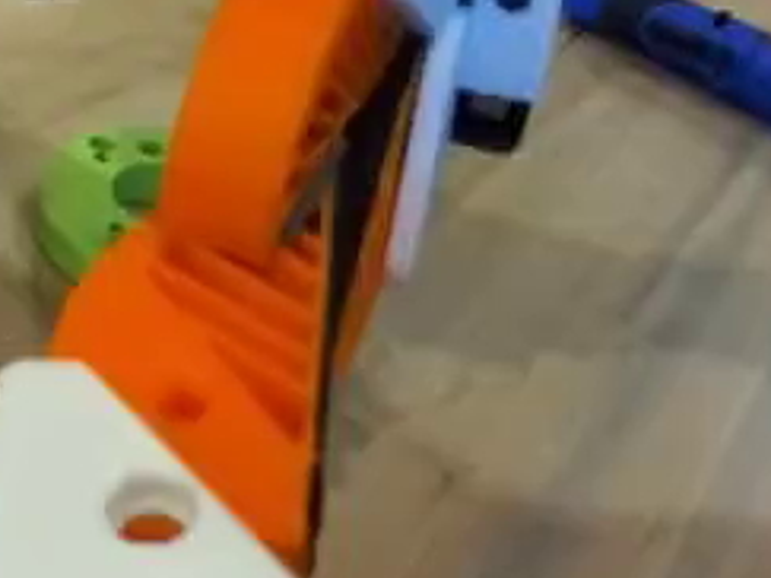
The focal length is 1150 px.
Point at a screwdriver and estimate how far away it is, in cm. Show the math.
Pixel: (756, 68)
Edge pixels: (739, 106), (770, 32)
Apparent span = sqrt((770 - 739)**2 + (106 - 32)**2) = 80 px
True span ~ 4.3 cm
Depth = focal length * true span / apparent span = 1150 * 4.3 / 80 = 61.8 cm
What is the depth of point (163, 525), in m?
0.108
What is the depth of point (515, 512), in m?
0.374
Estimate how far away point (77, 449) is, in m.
0.111
